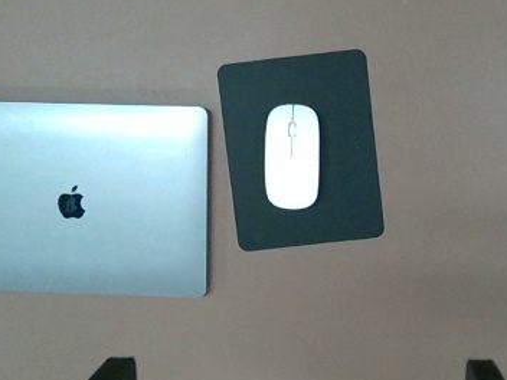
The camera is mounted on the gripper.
46 mm: is the white mouse seen at (291, 134) wider than that?
Answer:
Yes
How long is it, the white mouse seen at (291, 134)? Give it in mm.
Answer:
115
